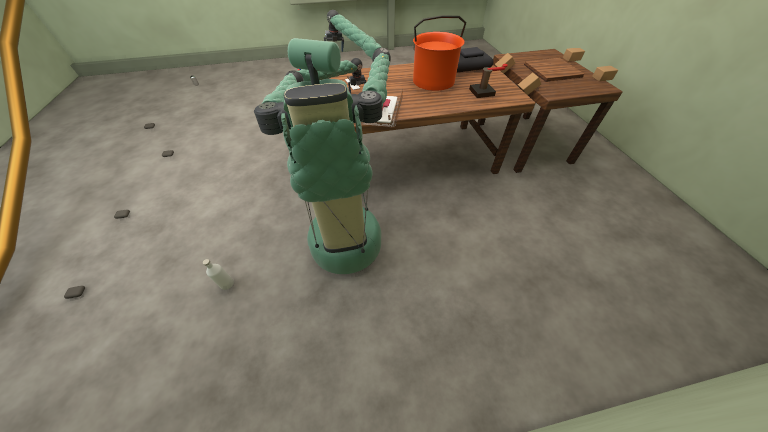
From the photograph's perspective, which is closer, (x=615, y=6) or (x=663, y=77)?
(x=663, y=77)

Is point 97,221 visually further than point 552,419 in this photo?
Yes

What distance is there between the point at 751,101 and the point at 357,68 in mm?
2693

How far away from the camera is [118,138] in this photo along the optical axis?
10.137 feet

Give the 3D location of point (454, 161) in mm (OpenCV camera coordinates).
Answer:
(695, -537, 2771)

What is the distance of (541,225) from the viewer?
2247mm

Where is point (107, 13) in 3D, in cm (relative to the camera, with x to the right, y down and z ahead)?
(-368.9, -270.2, 375.0)

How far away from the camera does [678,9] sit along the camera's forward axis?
7.228 ft

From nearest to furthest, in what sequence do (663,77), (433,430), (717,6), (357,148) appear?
(357,148), (433,430), (717,6), (663,77)

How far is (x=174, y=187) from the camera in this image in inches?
101.51

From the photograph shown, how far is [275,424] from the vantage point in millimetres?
1440

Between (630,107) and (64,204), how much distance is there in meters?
5.228

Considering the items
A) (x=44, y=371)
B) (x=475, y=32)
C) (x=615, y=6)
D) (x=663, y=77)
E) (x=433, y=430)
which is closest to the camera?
(x=433, y=430)

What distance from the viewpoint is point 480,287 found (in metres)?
1.911

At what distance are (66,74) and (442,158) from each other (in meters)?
5.298

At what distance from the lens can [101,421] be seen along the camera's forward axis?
1.456 m

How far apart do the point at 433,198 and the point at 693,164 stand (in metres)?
2.096

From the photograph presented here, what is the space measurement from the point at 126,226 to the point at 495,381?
2.931 meters

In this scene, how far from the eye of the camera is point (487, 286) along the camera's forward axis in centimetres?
191.5

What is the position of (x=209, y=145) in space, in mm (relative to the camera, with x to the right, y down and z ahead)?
(-1855, -749, 2988)

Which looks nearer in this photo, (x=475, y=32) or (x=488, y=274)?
(x=488, y=274)

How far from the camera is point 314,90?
1120 mm

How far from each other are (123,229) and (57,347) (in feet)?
2.967
